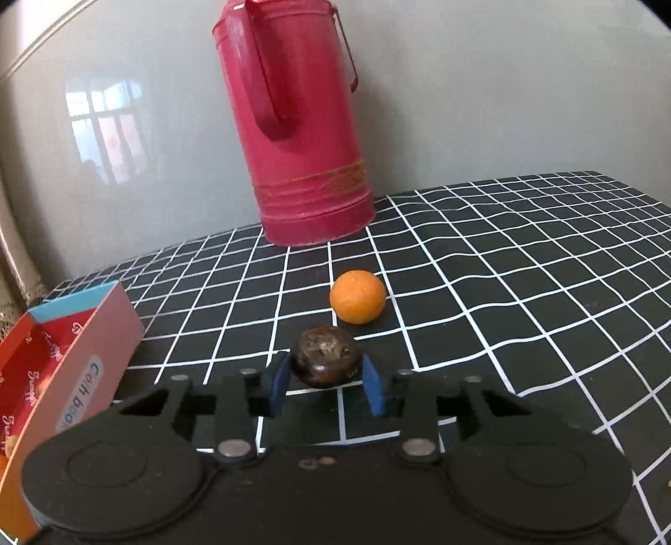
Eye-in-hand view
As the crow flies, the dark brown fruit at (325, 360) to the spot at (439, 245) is 19.0 centimetres.
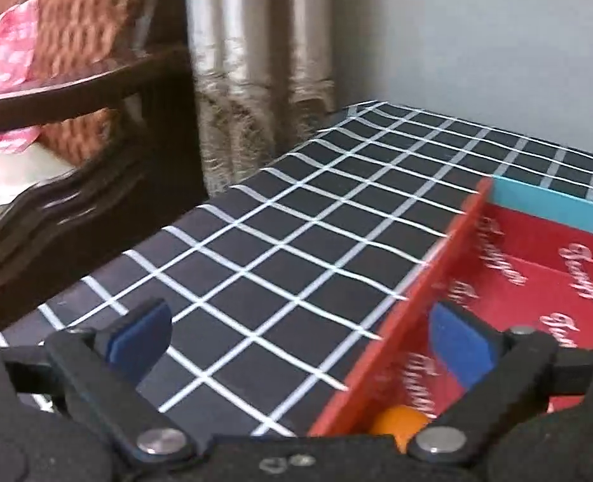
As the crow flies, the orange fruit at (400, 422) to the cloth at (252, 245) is 18.4 centimetres.
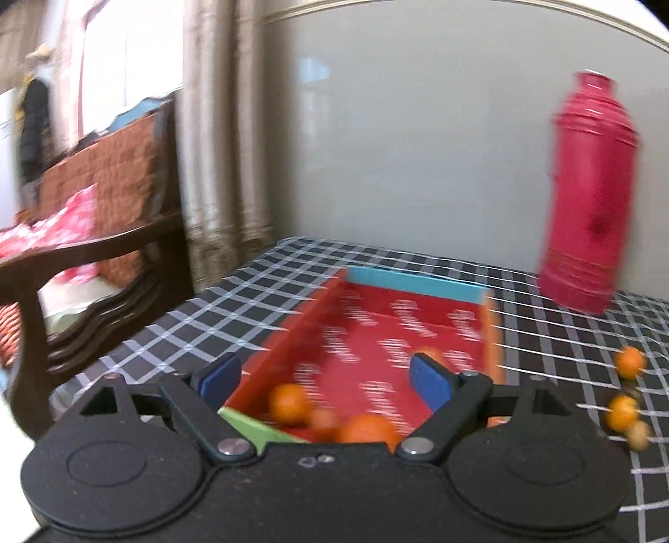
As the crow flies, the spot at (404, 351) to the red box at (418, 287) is 7.4 centimetres.
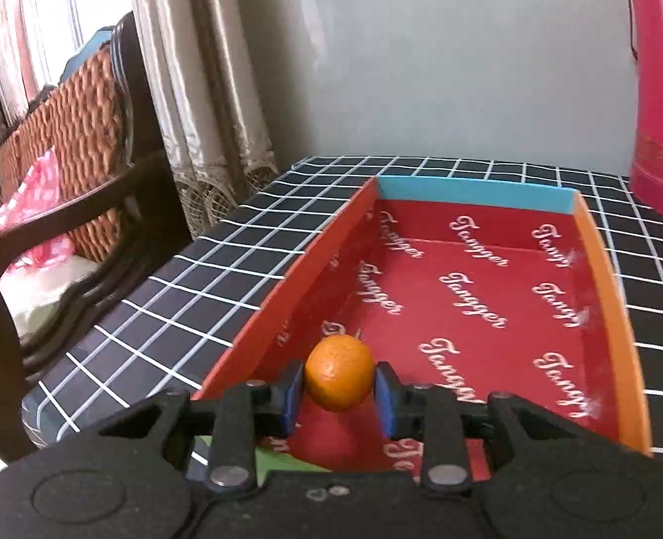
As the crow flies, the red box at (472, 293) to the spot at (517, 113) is 33.2 centimetres.
